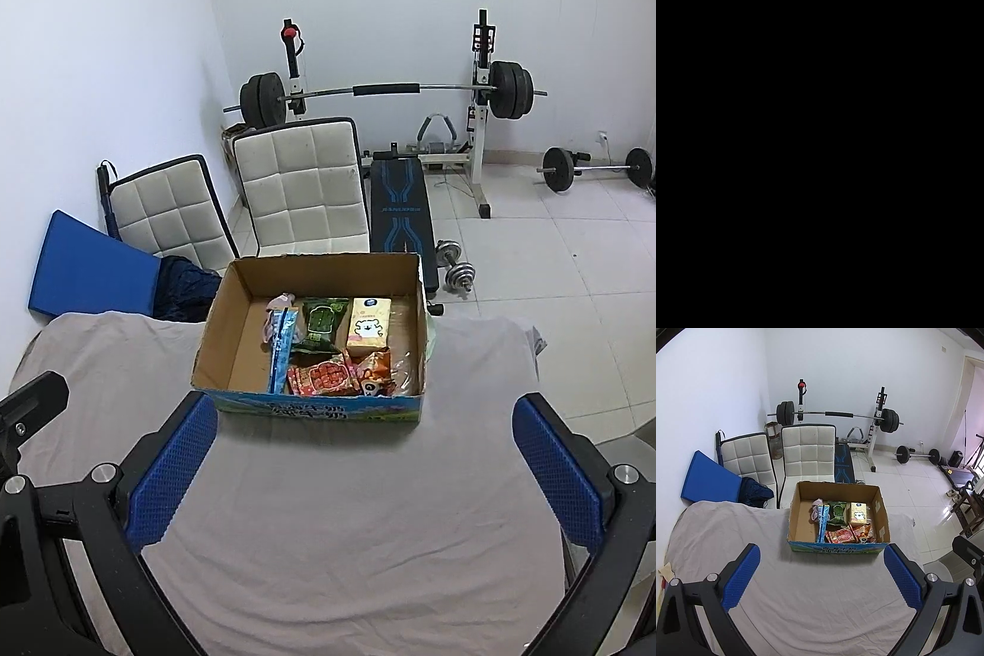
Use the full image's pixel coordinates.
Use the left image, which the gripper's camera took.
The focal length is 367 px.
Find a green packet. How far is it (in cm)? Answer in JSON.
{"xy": [319, 325], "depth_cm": 57.6}
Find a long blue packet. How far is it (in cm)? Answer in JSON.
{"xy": [281, 343], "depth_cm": 55.2}
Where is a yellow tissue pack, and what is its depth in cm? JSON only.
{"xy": [369, 325], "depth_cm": 56.1}
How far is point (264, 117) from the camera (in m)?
1.570
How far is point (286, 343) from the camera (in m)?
0.555
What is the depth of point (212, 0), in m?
1.392
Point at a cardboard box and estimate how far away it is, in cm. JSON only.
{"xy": [213, 328], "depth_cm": 53.2}
